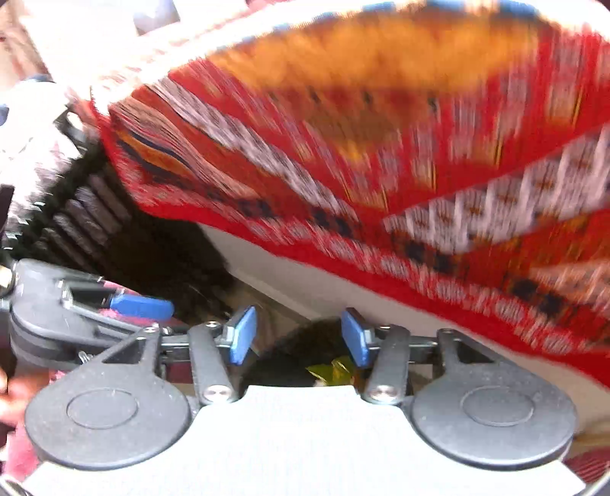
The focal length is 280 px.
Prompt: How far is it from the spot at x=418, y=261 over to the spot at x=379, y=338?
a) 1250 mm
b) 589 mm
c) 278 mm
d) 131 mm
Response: d)

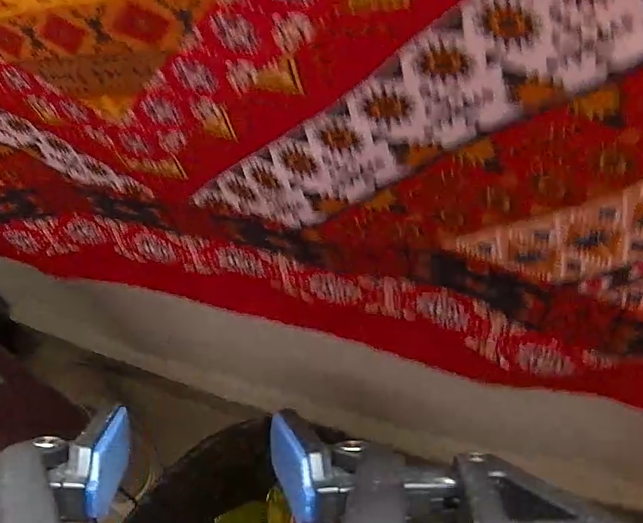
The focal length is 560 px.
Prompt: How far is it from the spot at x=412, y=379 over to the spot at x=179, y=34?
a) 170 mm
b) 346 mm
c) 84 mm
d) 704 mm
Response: b)

